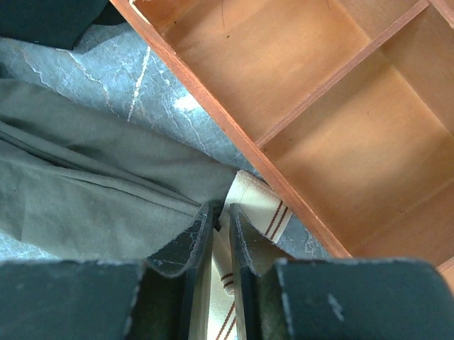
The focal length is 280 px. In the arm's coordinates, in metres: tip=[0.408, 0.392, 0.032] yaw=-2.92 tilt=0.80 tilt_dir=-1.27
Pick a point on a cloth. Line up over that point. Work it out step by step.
Cloth: at (96, 187)
Spot straight below the gripper: (222, 207)
Gap right in the image ≈ -0.072 m
Gap up in the image ≈ 0.011 m
Image right, in the arm's axes = (cos(yaw), sin(yaw)) = (cos(-2.92), sin(-2.92)) = (-0.976, -0.220)
Image up, in the arm's axes = (-sin(yaw), cos(yaw)) = (0.220, -0.976)
Move = gap right * image right + gap up * image up = -0.072 * (-0.976, -0.220) + 0.011 * (0.220, -0.976) = (0.073, 0.005) m
Target = tip + move = (0.408, 0.392) + (0.073, 0.005) = (0.481, 0.397) m
Distance to move = sqrt(0.073^2 + 0.005^2) = 0.073 m
Lined up to begin with (within 0.02 m)? 0.073 >= 0.02, so no
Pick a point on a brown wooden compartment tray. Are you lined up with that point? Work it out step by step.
Brown wooden compartment tray: at (347, 168)
Spot straight below the gripper: (222, 207)
Gap right in the image ≈ 0.067 m
Gap up in the image ≈ 0.022 m
Image right, in the arm's axes = (cos(yaw), sin(yaw)) = (cos(-2.92), sin(-2.92)) = (-0.976, -0.220)
Image up, in the arm's axes = (-sin(yaw), cos(yaw)) = (0.220, -0.976)
Move = gap right * image right + gap up * image up = 0.067 * (-0.976, -0.220) + 0.022 * (0.220, -0.976) = (-0.061, -0.036) m
Target = tip + move = (0.408, 0.392) + (-0.061, -0.036) = (0.347, 0.356) m
Distance to move = sqrt((-0.061)^2 + (-0.036)^2) = 0.071 m
Lined up (within 0.02 m)? 0.071 >= 0.02, so no
